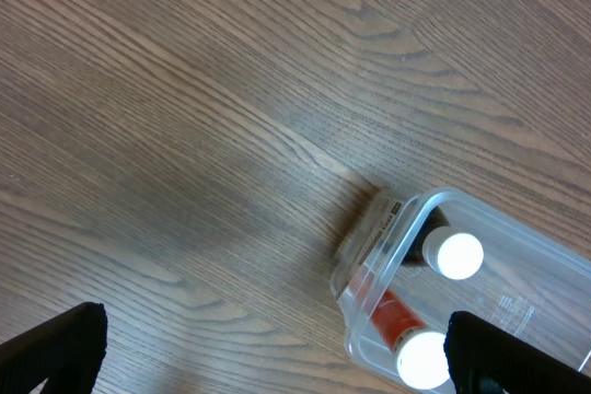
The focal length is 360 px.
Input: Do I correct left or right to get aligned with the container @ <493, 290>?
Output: Right.
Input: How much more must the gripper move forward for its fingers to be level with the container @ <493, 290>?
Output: 204 millimetres.
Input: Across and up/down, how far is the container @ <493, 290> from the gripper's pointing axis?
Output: Right 217 millimetres and down 165 millimetres.
